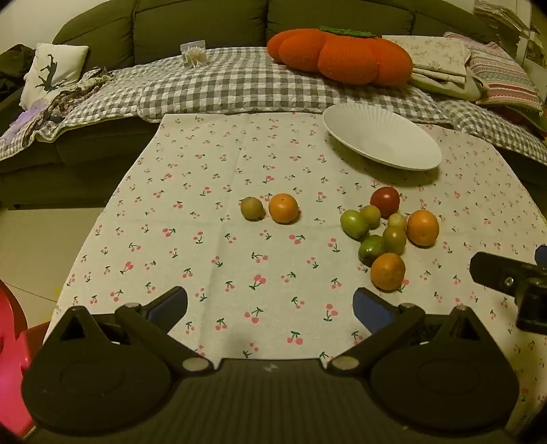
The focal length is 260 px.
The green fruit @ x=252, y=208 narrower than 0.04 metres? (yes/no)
Yes.

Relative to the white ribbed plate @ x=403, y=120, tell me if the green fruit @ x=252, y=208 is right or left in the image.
Left.

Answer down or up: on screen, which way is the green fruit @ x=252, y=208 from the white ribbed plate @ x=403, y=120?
Down.

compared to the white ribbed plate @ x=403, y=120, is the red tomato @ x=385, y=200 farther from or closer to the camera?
Closer.

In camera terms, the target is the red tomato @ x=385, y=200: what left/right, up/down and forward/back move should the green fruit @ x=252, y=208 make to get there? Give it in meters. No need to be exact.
0.16 metres to the right, 0.01 metres up, 0.01 metres back.

